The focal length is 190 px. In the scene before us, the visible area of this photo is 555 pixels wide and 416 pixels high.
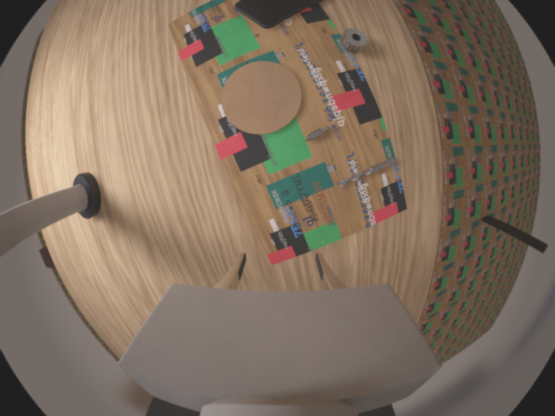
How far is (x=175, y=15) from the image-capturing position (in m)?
0.167

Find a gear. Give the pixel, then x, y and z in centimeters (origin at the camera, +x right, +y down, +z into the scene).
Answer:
[351,43], at (9.3, -20.6, 16.8)

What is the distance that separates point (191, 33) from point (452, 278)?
8.466ft

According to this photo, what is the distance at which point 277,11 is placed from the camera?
0.166 m

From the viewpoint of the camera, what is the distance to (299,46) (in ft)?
0.621

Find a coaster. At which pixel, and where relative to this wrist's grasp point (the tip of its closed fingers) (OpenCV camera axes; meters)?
(261,97), offset (-0.022, -0.175, 0.048)

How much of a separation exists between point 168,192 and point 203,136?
0.096 meters

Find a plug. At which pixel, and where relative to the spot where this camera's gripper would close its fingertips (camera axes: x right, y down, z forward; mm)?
[317,133], offset (44, -129, 54)

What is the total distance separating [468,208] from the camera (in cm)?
118.0

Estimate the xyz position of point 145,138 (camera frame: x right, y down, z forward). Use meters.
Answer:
(-0.195, -0.103, 0.226)

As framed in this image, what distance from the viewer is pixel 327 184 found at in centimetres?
23.9

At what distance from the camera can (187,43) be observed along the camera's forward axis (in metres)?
0.186

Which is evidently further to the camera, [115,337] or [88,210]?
[115,337]

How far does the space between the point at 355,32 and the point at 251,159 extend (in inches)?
8.86

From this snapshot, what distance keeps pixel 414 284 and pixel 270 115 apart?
0.379 meters

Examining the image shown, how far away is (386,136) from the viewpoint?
21.9cm

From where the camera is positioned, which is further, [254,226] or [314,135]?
[254,226]

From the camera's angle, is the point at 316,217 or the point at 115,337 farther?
the point at 115,337

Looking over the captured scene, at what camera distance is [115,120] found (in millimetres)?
216

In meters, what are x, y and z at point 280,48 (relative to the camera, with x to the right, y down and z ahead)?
(0.004, -0.206, 0.191)
